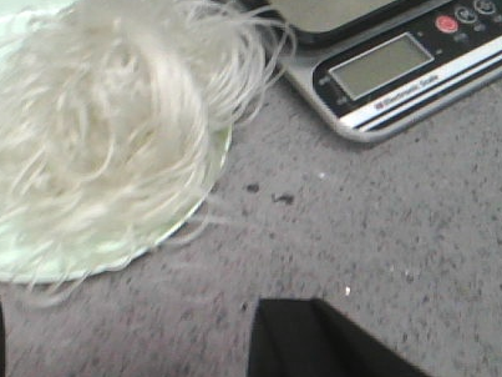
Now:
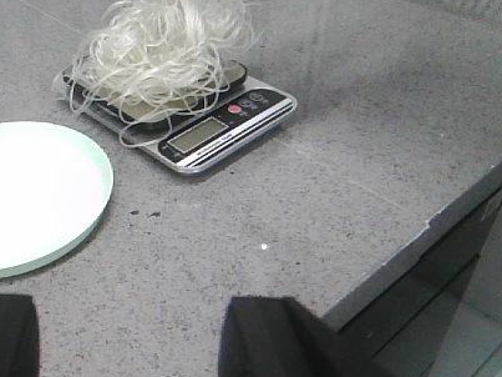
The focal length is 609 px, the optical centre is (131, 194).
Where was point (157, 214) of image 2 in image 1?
[289, 198]
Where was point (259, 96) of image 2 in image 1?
[490, 6]
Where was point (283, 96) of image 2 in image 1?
out of view
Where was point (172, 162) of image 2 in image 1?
[333, 116]
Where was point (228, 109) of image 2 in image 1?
[436, 22]
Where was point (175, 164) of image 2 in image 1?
[337, 119]
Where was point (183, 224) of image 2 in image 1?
[329, 229]
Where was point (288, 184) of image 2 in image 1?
out of view
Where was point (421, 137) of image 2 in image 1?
out of view
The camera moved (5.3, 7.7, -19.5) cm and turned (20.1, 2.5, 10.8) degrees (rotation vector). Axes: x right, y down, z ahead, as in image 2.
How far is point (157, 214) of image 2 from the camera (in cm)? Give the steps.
Match in image 1: (289, 198)
Lens distortion: small
With the camera's turn undone = (289, 198) rotated by (-20.1, -2.5, -10.8) degrees = (288, 389)
Disparity in y = 389 - 214 = 175 px
Pixels from centre = 389 - 194 = 195 px
Depth = (focal length * move down - pixels from centre * move ahead) / disparity = (609 * 7.7 - 195 * (-19.5)) / 175 = (4689.3 - (-3802.5)) / 175 = 8491.8 / 175 = 48.5 cm
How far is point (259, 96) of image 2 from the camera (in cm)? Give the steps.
Match in image 1: (490, 6)
Lens distortion: small
With the camera's turn undone = (490, 6) rotated by (-20.1, -2.5, -10.8) degrees = (417, 170)
Disparity in x = 417 - 259 = 158 px
Pixels from centre = 417 - 131 = 286 px
Depth = (focal length * move right - pixels from centre * move ahead) / disparity = (609 * 5.3 - 286 * (-19.5)) / 158 = (3227.7 - (-5577)) / 158 = 8804.7 / 158 = 55.7 cm
